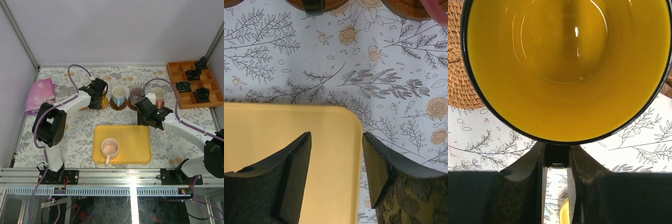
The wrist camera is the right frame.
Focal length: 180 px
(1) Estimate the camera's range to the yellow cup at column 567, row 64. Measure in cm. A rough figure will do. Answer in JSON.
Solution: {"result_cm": 15}
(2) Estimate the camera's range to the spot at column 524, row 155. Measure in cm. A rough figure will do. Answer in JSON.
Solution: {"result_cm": 10}
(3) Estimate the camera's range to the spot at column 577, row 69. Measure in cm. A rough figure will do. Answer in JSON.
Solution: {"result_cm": 15}
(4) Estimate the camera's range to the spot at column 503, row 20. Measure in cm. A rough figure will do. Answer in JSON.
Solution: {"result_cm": 10}
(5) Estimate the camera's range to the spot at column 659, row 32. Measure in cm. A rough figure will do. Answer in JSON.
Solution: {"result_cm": 8}
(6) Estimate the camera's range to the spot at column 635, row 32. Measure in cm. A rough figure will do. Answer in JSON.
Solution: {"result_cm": 10}
